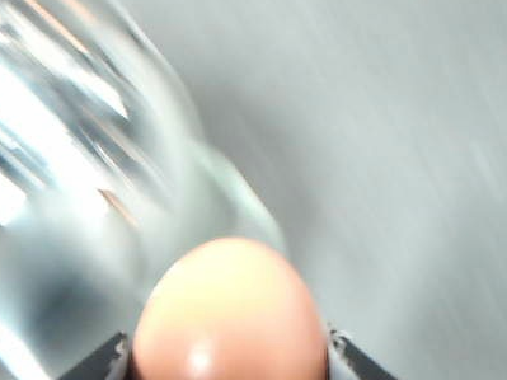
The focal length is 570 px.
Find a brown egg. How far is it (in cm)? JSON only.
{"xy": [229, 352], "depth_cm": 10.5}
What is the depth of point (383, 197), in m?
0.372
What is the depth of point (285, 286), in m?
0.119
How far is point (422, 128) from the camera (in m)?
0.391
